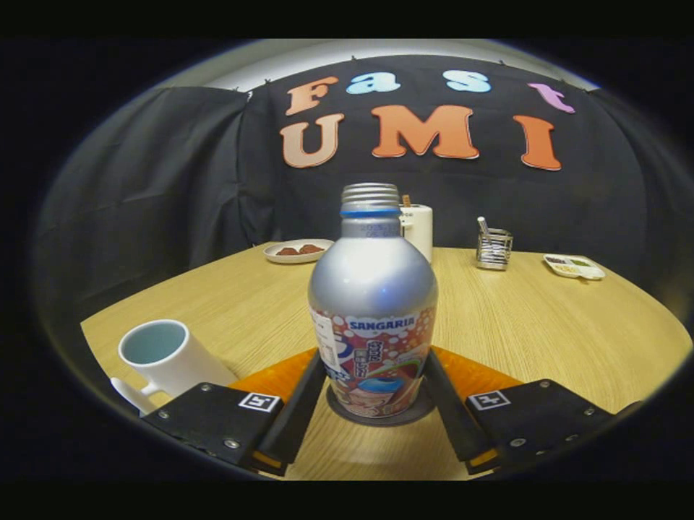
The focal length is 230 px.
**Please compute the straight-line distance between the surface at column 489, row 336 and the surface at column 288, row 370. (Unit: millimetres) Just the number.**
252

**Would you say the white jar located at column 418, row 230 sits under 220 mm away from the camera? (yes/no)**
no

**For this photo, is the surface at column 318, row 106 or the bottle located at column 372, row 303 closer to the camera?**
bottle located at column 372, row 303

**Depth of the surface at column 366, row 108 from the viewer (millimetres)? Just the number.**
762

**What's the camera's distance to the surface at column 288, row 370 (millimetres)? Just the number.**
115

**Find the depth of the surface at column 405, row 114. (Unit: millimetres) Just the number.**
709

